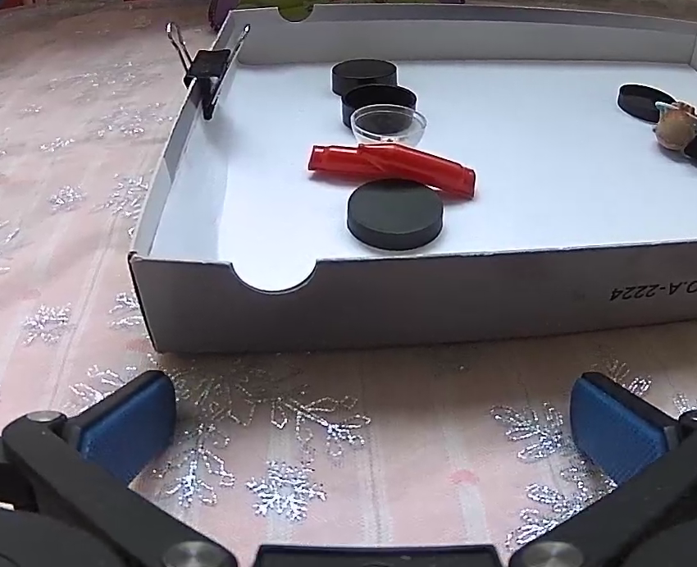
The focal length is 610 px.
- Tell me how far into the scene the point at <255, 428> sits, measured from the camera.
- 6.0 inches
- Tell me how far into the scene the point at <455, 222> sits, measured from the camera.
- 8.5 inches
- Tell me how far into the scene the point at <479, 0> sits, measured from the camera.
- 17.4 inches
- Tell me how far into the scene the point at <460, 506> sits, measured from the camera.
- 5.3 inches
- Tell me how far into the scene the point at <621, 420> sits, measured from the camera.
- 4.4 inches
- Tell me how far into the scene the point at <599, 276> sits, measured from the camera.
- 6.2 inches
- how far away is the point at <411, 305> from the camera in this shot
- 6.3 inches
